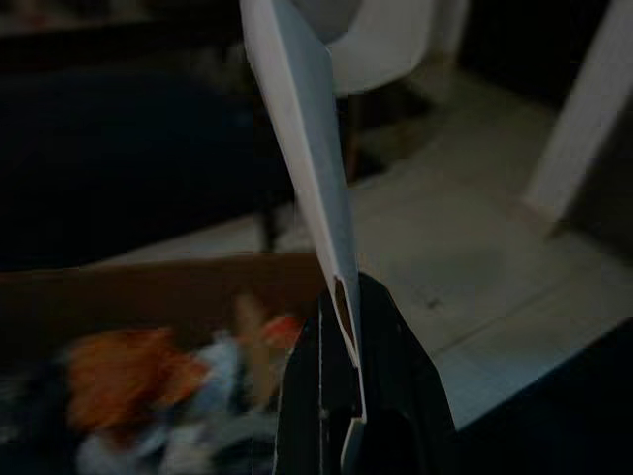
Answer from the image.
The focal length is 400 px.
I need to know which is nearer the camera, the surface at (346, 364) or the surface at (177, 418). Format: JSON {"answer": "surface at (346, 364)"}
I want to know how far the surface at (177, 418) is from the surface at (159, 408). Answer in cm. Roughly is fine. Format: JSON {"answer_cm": 2}
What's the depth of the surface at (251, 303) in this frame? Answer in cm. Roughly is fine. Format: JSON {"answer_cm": 50}
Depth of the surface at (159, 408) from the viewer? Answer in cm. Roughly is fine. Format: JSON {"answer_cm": 41}
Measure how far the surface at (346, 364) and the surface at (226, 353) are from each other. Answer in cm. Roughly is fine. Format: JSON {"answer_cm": 43}
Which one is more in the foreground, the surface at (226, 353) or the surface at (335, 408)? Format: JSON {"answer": "surface at (335, 408)"}
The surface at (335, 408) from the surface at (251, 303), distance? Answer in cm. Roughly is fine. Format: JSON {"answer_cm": 44}
